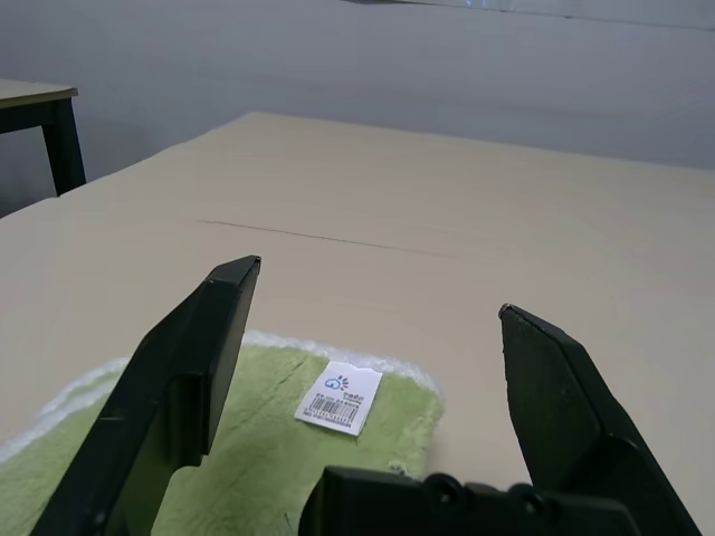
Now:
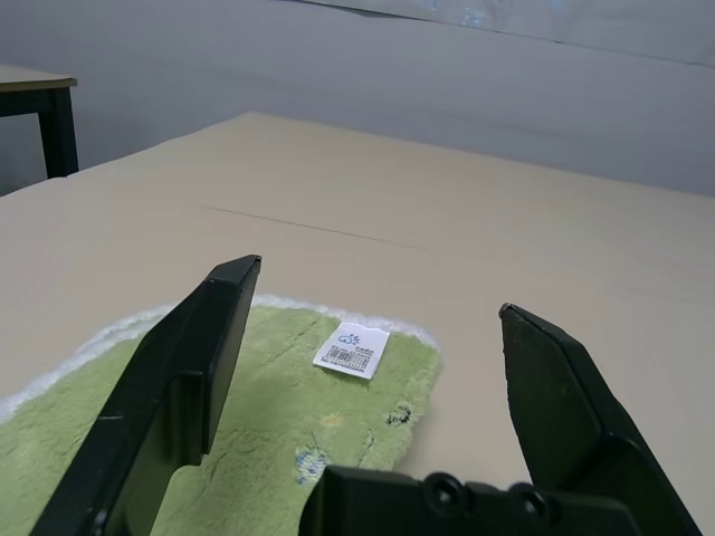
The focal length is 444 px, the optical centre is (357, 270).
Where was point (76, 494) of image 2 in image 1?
on the gripper
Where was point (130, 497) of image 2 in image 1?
on the gripper
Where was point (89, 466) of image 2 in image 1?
on the gripper
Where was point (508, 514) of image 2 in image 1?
on the gripper
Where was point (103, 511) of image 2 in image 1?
on the gripper
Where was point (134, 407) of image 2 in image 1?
on the gripper
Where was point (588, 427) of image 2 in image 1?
on the gripper
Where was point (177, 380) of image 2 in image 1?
on the gripper
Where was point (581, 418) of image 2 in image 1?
on the gripper
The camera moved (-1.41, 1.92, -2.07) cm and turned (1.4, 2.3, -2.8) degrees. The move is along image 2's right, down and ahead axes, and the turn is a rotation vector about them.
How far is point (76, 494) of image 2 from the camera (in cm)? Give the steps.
Match in image 1: it moves with the camera, so can't triangulate
Depth ≈ 5.7 cm
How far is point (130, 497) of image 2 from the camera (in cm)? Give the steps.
Match in image 1: it moves with the camera, so can't triangulate
Depth ≈ 6.2 cm
